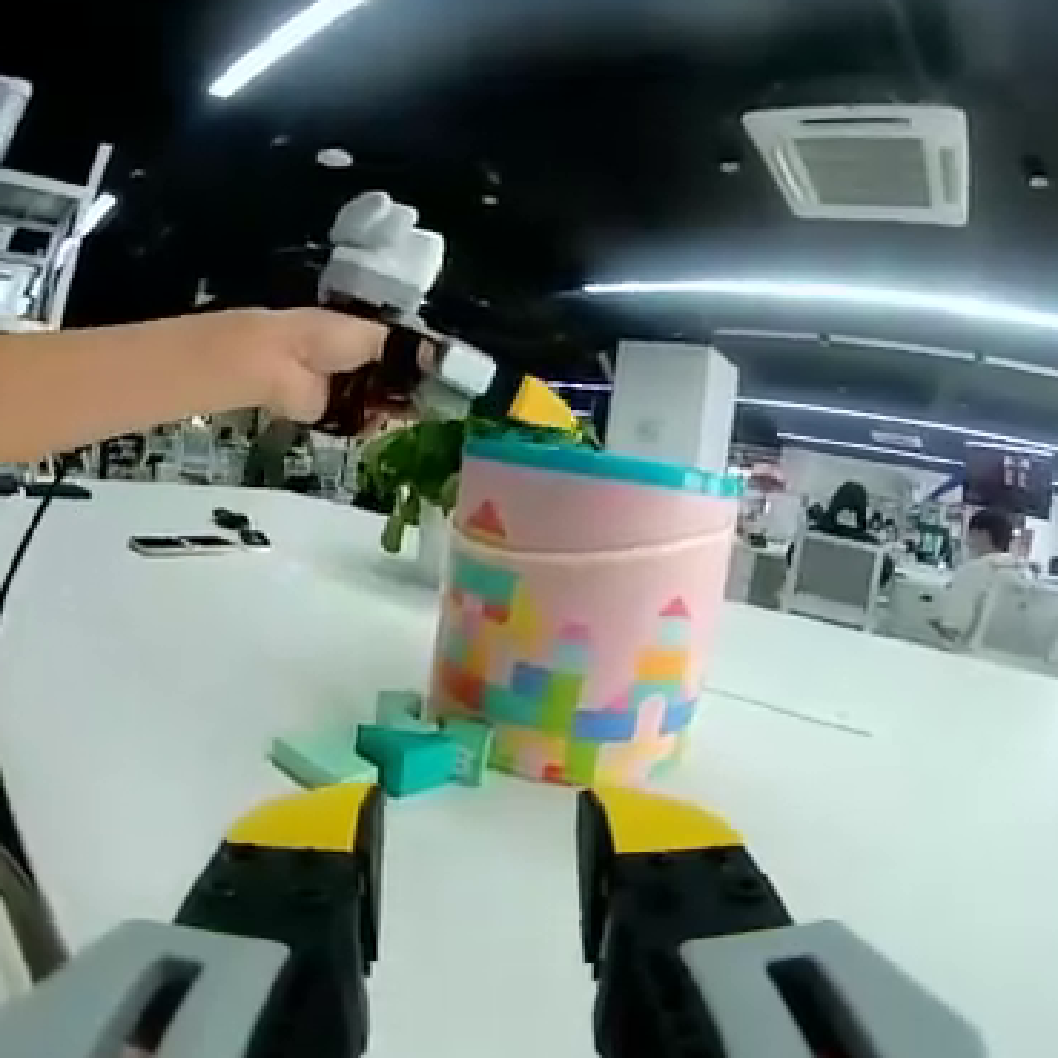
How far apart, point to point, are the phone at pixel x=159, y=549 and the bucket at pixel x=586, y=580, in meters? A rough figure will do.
approx. 0.68m
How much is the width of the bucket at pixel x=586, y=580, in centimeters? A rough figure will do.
approx. 18cm
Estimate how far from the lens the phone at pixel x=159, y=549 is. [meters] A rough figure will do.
approx. 0.79m
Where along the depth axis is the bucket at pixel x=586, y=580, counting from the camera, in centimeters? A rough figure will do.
approx. 33cm
